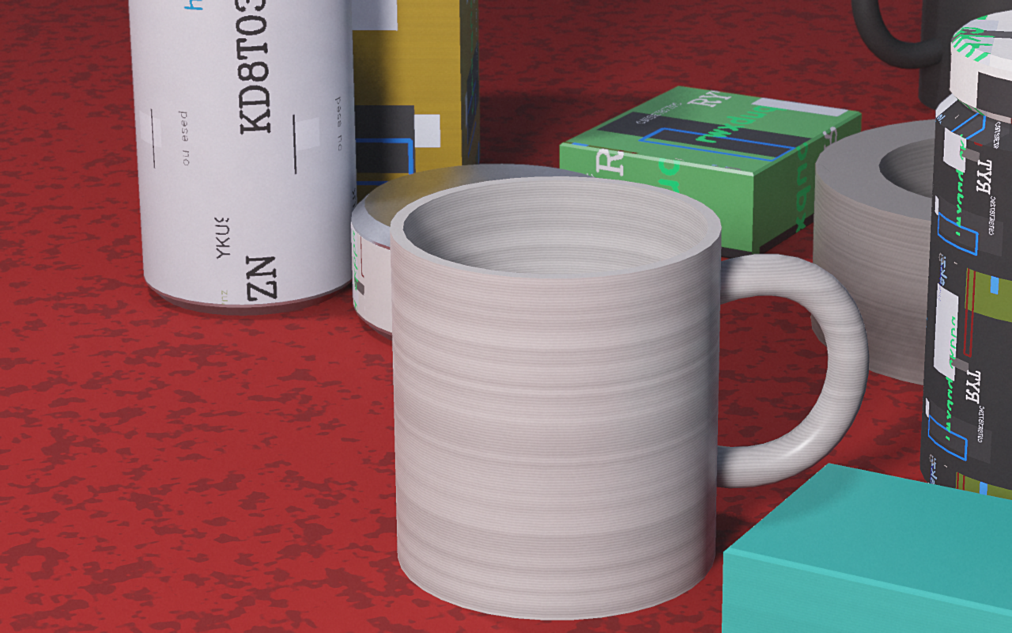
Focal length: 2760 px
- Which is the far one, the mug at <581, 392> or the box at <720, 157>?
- The box.
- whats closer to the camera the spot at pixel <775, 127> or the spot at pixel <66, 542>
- The spot at pixel <66, 542>.
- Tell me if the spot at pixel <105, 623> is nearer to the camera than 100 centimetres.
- Yep.
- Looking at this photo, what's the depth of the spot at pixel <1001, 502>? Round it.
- Approximately 61 centimetres.
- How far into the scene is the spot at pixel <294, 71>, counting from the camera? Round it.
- Approximately 80 centimetres.
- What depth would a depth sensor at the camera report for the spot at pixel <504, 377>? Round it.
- Approximately 61 centimetres.
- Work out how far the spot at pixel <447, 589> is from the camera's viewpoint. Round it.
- Approximately 64 centimetres.
